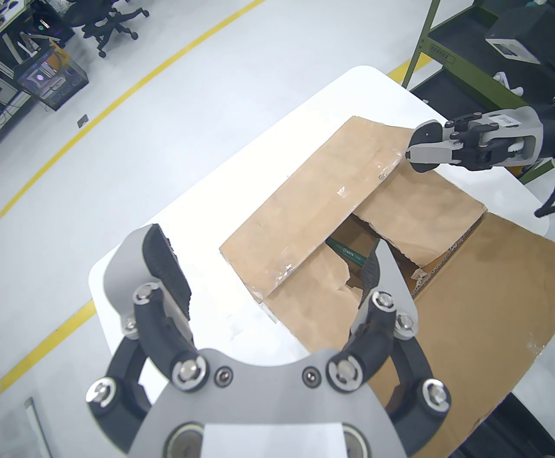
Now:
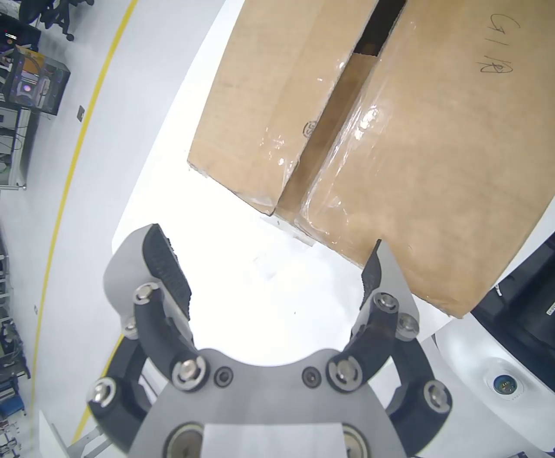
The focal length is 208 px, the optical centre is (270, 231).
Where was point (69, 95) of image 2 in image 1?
[77, 100]
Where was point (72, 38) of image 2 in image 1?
[103, 55]
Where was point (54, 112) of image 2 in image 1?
[55, 108]
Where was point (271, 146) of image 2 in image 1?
[274, 267]
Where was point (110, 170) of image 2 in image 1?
[90, 182]
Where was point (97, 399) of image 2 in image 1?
on the gripper
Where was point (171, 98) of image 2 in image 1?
[178, 146]
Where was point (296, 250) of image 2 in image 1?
[261, 319]
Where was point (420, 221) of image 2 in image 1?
[334, 327]
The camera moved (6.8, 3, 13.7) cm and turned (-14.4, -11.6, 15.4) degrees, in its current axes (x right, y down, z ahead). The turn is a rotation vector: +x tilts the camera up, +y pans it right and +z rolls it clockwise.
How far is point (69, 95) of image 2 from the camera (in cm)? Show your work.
Match in image 1: (77, 100)
Lens distortion: too large to triangulate
Depth by eye: about 174.7 cm
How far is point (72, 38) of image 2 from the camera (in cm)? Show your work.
Match in image 1: (103, 55)
Lens distortion: too large to triangulate
Depth by eye: about 168.8 cm
